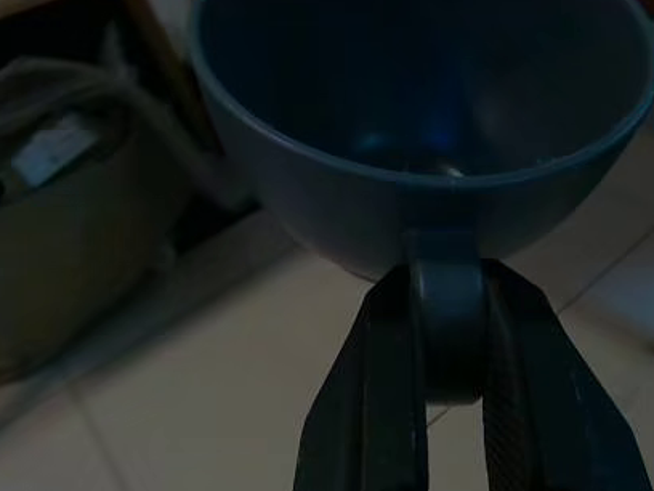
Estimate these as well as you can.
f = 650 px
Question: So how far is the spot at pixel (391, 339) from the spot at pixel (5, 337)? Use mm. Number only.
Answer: 1156

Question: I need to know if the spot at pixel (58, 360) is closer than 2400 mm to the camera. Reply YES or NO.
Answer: YES.

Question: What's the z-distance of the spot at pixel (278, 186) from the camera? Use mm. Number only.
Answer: 111

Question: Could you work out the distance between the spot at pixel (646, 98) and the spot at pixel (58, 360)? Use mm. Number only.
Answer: 1227

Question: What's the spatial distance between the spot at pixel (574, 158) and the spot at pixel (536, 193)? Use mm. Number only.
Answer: 8

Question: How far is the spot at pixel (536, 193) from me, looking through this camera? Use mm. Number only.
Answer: 101

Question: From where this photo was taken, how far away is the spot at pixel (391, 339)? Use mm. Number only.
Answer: 85

